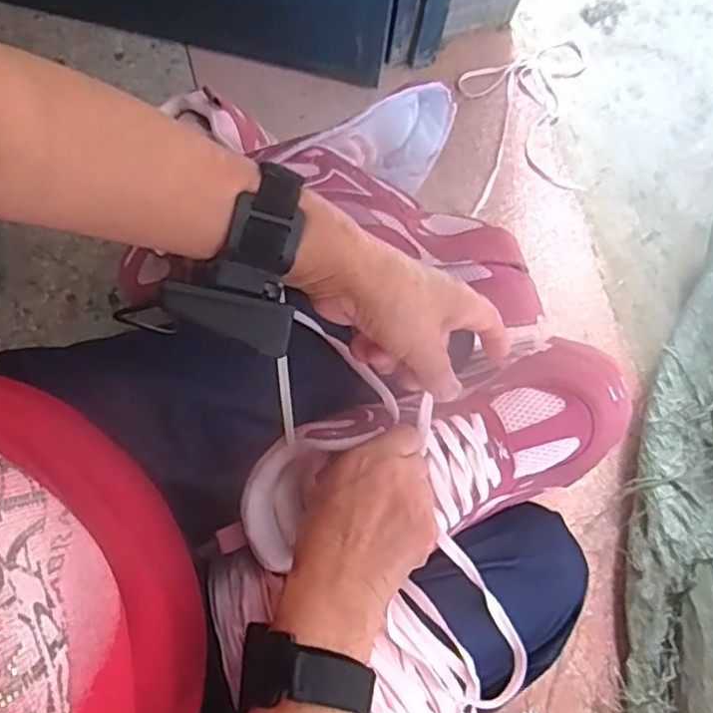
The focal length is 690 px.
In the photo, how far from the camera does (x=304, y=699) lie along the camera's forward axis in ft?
1.04

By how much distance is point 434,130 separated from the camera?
63.3 cm

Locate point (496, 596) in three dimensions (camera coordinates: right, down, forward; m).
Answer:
(0.092, 0.159, 0.463)

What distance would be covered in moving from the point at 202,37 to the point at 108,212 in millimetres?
772

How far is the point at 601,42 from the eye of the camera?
1.17 metres

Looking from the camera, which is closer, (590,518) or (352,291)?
(352,291)

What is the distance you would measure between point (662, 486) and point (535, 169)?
48.4 cm

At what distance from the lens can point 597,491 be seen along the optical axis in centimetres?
94.2

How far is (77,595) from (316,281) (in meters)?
0.18

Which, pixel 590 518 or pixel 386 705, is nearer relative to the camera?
pixel 386 705

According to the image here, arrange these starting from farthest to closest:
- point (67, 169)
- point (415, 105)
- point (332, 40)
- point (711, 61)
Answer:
point (711, 61), point (332, 40), point (415, 105), point (67, 169)

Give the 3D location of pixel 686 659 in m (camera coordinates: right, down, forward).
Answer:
(0.393, 0.361, 0.842)

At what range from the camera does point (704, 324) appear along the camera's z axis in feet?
2.92

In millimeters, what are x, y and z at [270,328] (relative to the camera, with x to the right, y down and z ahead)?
(-45, -15, 358)

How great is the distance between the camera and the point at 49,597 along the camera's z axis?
0.26 meters

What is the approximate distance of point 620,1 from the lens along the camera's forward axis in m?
1.21

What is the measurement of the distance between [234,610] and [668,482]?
0.62 metres

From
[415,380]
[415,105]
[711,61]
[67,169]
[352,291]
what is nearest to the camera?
[67,169]

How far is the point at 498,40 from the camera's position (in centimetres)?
108.3

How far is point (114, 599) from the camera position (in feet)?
0.98

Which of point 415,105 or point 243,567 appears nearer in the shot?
point 243,567

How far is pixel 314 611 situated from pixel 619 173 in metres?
0.96

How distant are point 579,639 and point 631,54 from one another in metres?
0.93
